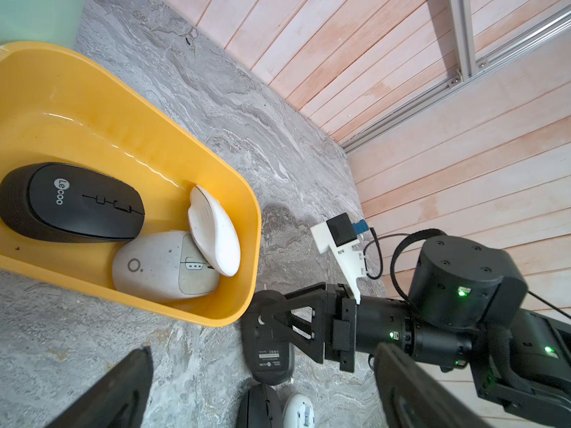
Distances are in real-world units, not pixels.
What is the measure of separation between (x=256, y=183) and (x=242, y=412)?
296mm

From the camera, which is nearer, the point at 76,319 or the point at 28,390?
the point at 28,390

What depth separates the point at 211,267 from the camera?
9.72 inches

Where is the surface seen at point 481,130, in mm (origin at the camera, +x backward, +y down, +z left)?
(-672, -200, -498)

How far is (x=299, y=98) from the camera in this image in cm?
64.5

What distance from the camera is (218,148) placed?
367 millimetres

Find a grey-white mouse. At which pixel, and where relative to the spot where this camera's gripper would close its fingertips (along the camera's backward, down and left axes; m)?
[156, 266], offset (-0.107, -0.009, 0.105)

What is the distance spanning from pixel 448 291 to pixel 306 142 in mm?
502

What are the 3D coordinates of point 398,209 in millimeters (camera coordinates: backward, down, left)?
(-790, -12, -348)

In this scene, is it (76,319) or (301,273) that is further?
(301,273)

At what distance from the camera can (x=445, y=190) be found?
0.716 m

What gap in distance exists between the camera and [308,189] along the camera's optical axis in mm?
554

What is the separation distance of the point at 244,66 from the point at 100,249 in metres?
0.463

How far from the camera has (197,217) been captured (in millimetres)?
241

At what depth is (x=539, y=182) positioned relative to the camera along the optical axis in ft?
1.964

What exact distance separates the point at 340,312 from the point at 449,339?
92mm

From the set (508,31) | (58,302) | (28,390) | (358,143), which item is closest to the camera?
(28,390)

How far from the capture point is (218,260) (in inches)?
8.79
